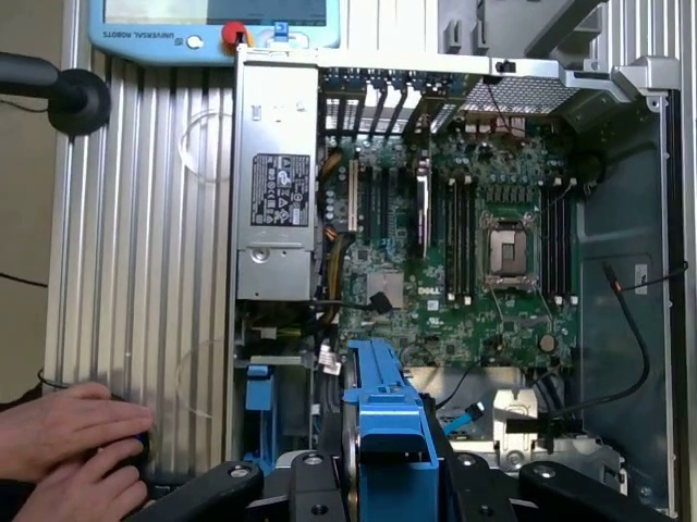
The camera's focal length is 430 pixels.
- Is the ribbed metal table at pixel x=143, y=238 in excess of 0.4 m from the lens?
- Yes
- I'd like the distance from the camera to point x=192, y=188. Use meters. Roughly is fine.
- 0.55 m
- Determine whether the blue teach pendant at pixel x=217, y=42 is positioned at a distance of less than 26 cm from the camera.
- No
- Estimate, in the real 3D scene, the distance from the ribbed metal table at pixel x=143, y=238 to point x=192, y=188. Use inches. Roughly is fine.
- 3 in
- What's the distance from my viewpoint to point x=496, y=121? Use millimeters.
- 522 mm
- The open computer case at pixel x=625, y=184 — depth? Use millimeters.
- 458 mm
